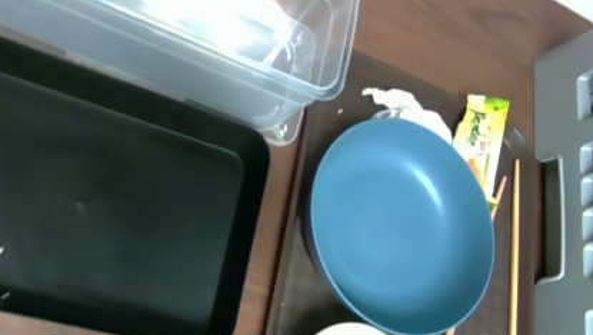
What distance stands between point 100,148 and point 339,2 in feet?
0.784

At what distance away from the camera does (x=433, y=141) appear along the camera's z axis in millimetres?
473

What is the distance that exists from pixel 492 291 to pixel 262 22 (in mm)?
373

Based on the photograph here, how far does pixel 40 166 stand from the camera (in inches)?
13.75

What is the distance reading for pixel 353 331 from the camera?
1.244ft

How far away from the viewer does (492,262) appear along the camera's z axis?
449 mm

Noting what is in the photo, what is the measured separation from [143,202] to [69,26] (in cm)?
14.4

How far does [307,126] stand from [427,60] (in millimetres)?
198

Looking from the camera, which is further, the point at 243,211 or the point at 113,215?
the point at 243,211

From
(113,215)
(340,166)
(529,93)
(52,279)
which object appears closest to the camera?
(52,279)

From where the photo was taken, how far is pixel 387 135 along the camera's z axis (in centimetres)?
46.0

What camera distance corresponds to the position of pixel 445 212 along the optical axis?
488mm

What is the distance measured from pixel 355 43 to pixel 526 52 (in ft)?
0.907

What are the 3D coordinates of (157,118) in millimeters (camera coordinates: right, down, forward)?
(-119, -42, 393)

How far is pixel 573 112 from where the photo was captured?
0.574m

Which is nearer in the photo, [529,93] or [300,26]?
[300,26]

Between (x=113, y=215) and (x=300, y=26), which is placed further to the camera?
(x=300, y=26)

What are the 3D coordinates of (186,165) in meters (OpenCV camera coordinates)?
(-0.096, -0.002, 0.400)

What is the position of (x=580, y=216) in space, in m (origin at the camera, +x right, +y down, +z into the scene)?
(0.308, 0.054, 0.519)

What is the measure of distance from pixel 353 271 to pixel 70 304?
244 mm

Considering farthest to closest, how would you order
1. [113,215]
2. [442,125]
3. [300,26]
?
1. [442,125]
2. [300,26]
3. [113,215]

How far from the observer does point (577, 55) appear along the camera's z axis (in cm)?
60.0

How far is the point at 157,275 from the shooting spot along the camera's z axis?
362mm
